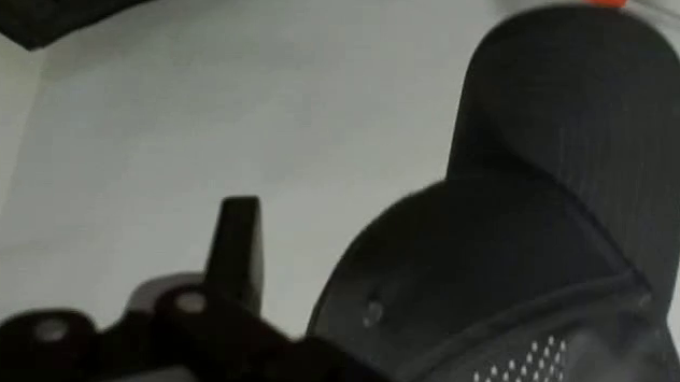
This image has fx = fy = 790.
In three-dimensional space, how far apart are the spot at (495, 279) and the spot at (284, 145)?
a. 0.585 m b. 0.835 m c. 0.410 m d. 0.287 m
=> b. 0.835 m
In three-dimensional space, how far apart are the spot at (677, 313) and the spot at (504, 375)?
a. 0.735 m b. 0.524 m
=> b. 0.524 m
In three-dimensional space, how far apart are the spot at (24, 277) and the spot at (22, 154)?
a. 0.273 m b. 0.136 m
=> a. 0.273 m
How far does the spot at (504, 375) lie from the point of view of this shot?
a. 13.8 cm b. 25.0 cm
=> b. 25.0 cm
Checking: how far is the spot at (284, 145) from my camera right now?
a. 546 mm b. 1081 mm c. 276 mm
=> b. 1081 mm
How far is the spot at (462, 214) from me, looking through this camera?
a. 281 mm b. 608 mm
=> a. 281 mm
